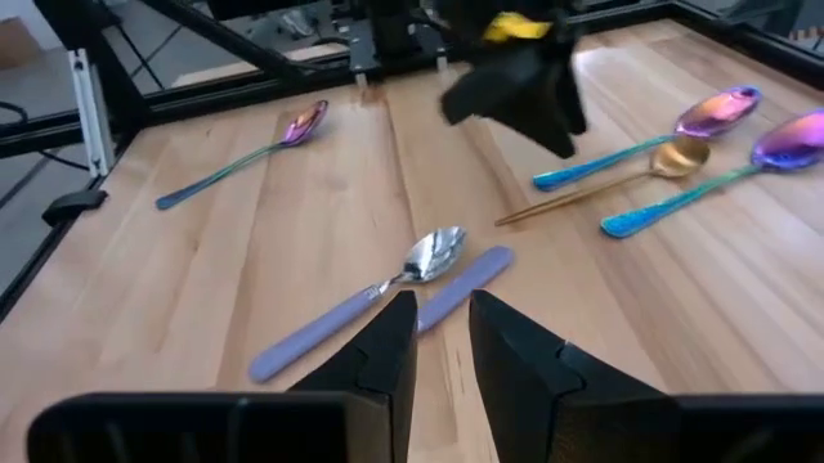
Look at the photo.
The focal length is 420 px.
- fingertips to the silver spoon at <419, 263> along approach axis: 7 inches
